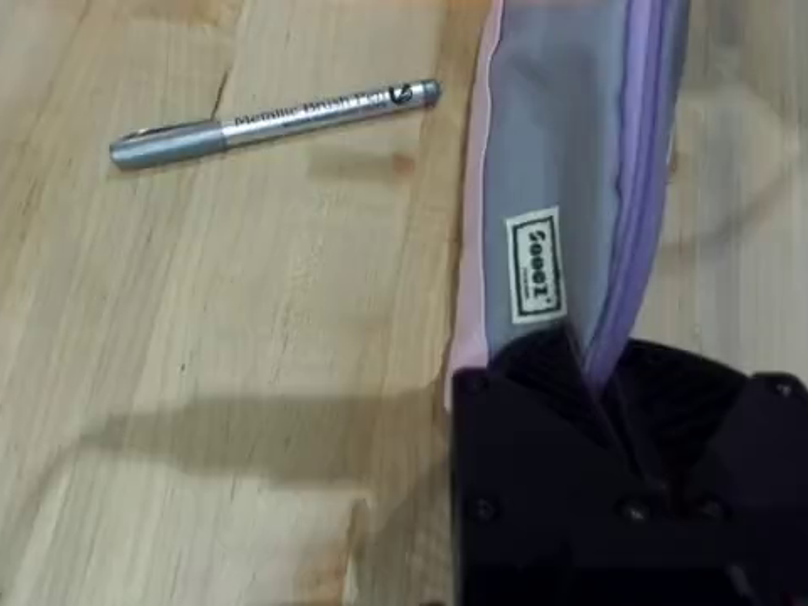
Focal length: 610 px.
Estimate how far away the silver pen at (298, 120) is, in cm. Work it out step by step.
True size ≈ 14.4 cm
Edge pixels: (109, 155), (440, 95)
Apparent size = √((440 - 109)² + (155 - 95)²) = 336 px
Distance = focal length · true size / apparent size = 610 · 14.4 / 336 = 26.1 cm
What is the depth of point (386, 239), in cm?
26.8
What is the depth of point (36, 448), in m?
0.226
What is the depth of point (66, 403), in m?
0.231
